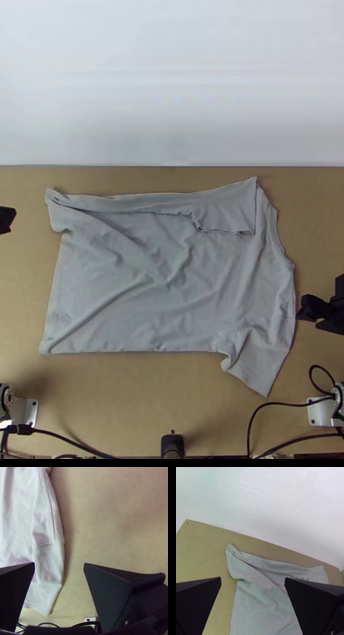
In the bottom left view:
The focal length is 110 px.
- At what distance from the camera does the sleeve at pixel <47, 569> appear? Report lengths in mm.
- 180 millimetres
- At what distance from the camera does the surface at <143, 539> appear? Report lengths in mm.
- 143 millimetres
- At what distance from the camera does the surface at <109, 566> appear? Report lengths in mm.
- 163 millimetres
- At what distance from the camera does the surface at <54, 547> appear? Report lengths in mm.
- 167 millimetres
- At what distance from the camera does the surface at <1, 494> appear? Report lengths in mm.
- 151 millimetres
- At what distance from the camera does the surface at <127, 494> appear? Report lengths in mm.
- 128 millimetres
